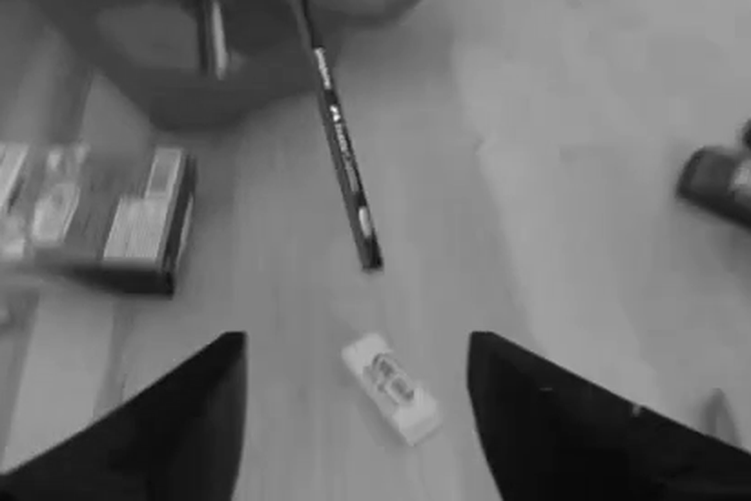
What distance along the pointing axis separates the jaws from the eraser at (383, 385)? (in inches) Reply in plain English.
It's 4.7 inches.
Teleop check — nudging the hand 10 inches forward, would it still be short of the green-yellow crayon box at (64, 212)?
no
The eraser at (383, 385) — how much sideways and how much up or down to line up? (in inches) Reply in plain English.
Correction is 1.0 inches to the right and 3.4 inches down.
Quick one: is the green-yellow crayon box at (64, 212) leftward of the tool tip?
yes
